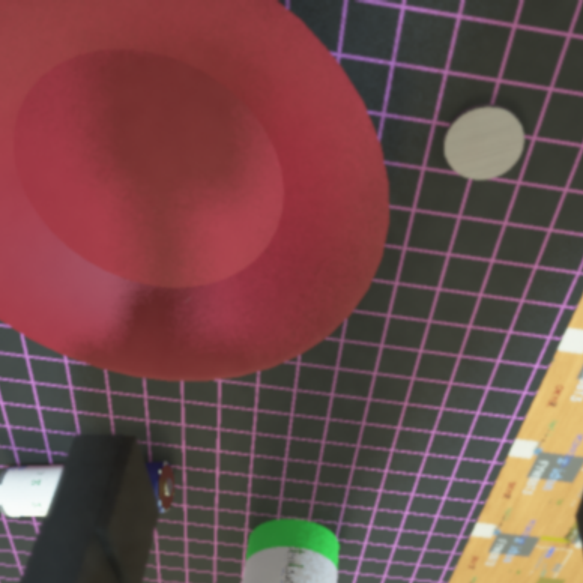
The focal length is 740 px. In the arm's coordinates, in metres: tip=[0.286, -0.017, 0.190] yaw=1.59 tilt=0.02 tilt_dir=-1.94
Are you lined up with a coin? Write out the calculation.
Coin: pixel (484, 141)
Where the gripper would land: (376, 149)
Gap right in the picture ~ 0.031 m
Gap up in the picture ~ -0.006 m
Picture right, in the arm's axes = (cos(yaw), sin(yaw)) = (cos(1.59), sin(1.59)) = (-0.019, 1.000)
Picture up, in the arm's axes = (-sin(yaw), cos(yaw)) = (-1.000, -0.019)
Move = gap right * picture right + gap up * picture up = 0.031 * (-0.019, 1.000) + (-0.006) * (-1.000, -0.019) = (0.005, 0.031) m
Target = tip + move = (0.286, -0.017) + (0.005, 0.031) = (0.291, 0.014) m
Distance to move = sqrt(0.005**2 + 0.031**2) = 0.031 m
Lined up (within 0.02 m)? 0.031 >= 0.02, so no
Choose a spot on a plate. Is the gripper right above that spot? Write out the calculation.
Plate: pixel (135, 175)
Where the gripper would land: (376, 149)
Gap right in the picture ~ -0.070 m
Gap up in the picture ~ -0.017 m
Picture right, in the arm's axes = (cos(yaw), sin(yaw)) = (cos(1.59), sin(1.59)) = (-0.019, 1.000)
Picture up, in the arm's axes = (-sin(yaw), cos(yaw)) = (-1.000, -0.019)
Move = gap right * picture right + gap up * picture up = -0.070 * (-0.019, 1.000) + (-0.017) * (-1.000, -0.019) = (0.018, -0.070) m
Target = tip + move = (0.286, -0.017) + (0.018, -0.070) = (0.304, -0.087) m
Distance to move = sqrt(0.018**2 + (-0.070)**2) = 0.072 m
Lined up (within 0.02 m)? 0.072 >= 0.02, so no
